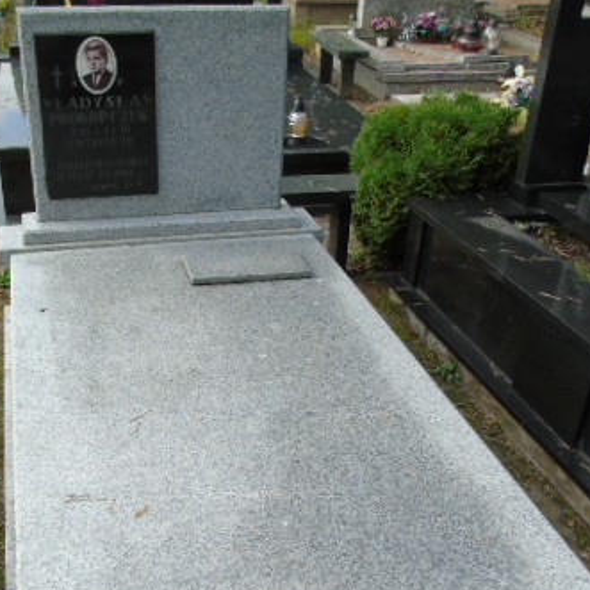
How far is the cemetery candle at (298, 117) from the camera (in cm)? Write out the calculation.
Edges: (298, 94), (298, 140)
True size ≈ 27.5 cm
Size in the image = 140 - 94 = 46 px
Focal length ≈ 820 px
Distance from the camera = focal length · true size / size in the image = 820 · 27.5 / 46 = 490.2 cm
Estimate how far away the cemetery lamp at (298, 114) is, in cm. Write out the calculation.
Edges: (298, 94), (298, 140)
True size ≈ 27.5 cm
Size in the image = 140 - 94 = 46 px
Distance from the camera = focal length · true size / size in the image = 820 · 27.5 / 46 = 490.2 cm
